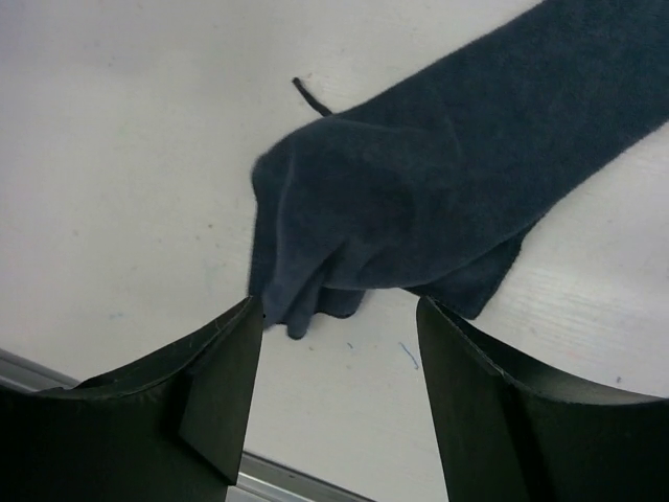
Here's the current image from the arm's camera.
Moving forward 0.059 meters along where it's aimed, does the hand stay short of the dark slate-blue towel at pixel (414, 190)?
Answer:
yes
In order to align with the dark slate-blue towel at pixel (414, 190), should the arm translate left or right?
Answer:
right
